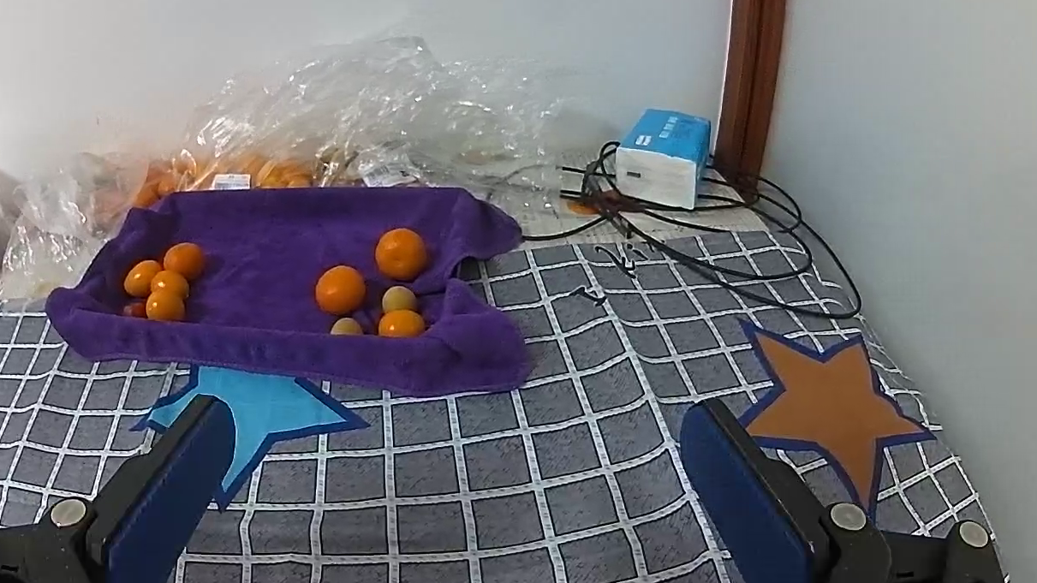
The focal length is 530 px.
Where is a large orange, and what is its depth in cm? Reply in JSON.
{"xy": [402, 256], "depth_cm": 42.4}
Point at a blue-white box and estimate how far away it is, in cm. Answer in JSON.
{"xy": [659, 159], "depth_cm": 50.9}
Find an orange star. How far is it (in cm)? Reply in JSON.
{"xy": [825, 402], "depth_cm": 30.0}
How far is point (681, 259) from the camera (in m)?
0.452
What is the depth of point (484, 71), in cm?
53.3
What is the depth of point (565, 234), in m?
0.490
